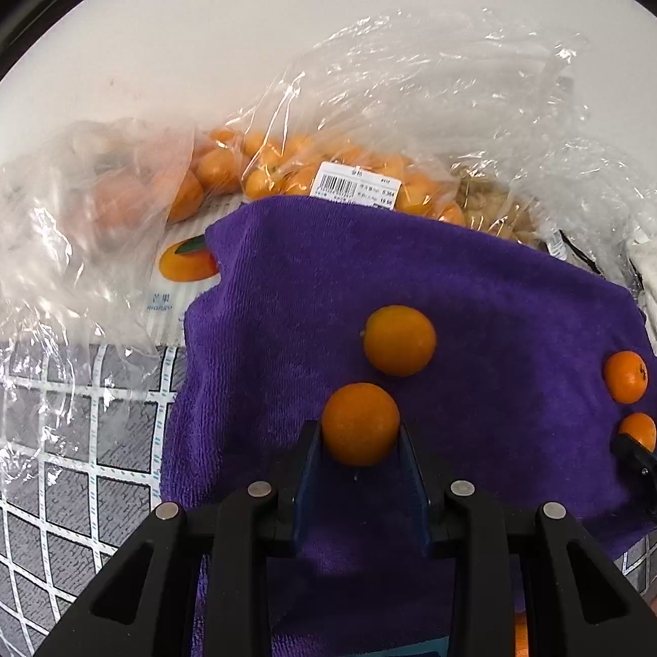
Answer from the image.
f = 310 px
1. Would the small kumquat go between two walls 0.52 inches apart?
No
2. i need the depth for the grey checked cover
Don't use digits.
Four inches
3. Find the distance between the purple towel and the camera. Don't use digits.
Eight inches
